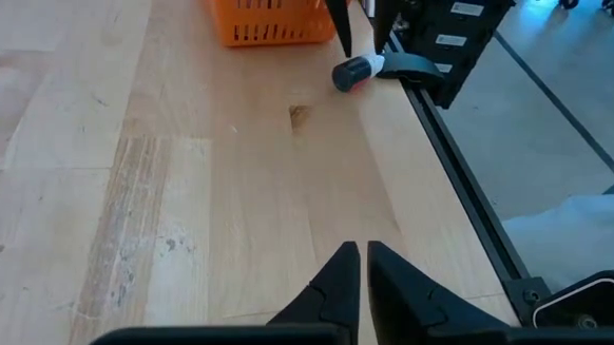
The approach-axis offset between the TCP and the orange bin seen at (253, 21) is 17 cm.
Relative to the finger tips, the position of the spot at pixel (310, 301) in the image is lower.
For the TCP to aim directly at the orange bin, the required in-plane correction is 6 cm left and 9 cm up.
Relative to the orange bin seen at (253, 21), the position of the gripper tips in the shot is lower.
